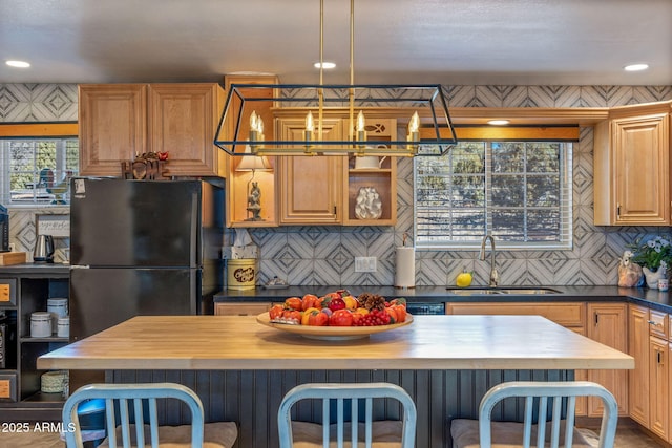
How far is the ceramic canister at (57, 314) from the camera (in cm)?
410.5
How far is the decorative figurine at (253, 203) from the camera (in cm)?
418.4
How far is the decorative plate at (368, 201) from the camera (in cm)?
419.9
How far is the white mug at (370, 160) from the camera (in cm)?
413.7
